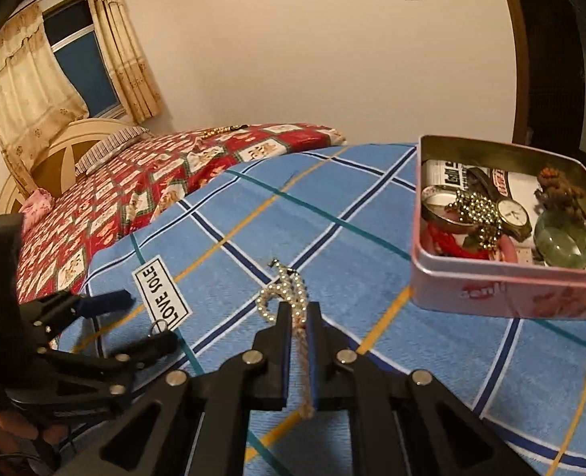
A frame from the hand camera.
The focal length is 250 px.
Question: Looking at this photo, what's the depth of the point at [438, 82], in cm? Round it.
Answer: Approximately 81 cm.

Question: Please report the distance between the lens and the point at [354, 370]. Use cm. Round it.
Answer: I'd say 7 cm.

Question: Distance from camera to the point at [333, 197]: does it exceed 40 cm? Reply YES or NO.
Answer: NO

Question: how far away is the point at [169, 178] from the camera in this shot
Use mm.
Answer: Close to 403 mm.

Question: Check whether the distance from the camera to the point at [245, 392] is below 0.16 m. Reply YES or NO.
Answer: YES

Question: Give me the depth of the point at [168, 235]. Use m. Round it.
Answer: I'd estimate 0.25 m.

